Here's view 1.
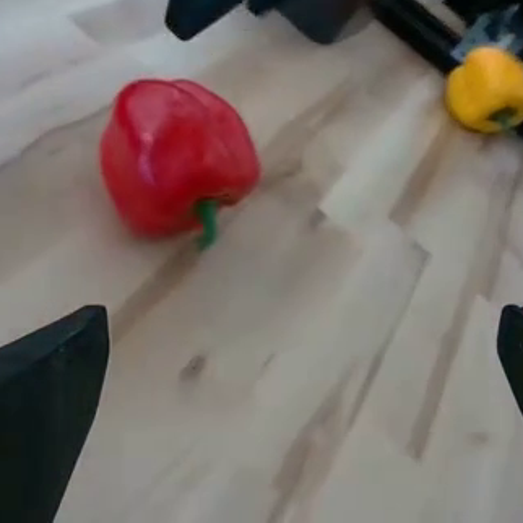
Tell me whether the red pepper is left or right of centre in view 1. Left
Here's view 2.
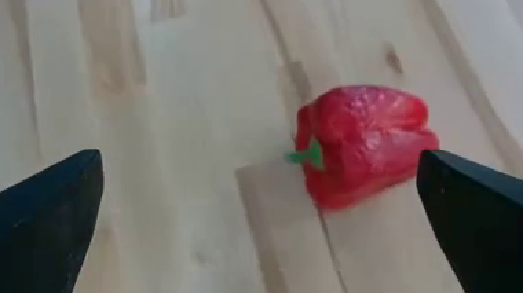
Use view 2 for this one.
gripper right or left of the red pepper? Left
